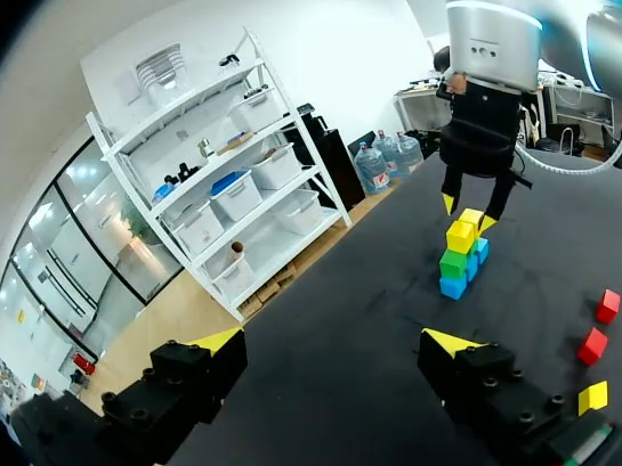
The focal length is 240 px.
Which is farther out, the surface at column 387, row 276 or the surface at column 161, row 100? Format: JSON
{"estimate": "surface at column 161, row 100"}
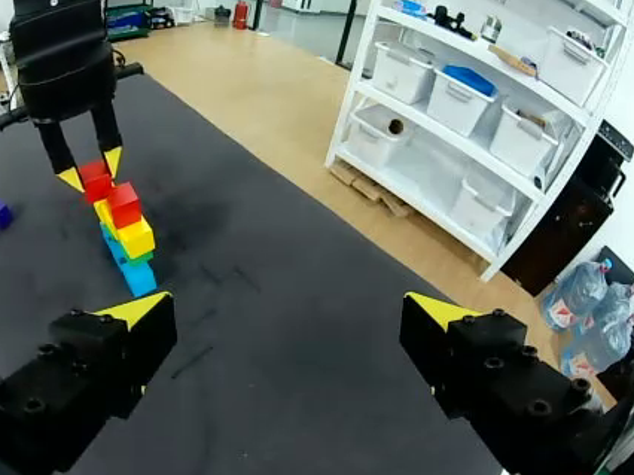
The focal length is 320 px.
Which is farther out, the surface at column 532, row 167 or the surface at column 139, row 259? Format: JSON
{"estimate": "surface at column 532, row 167"}
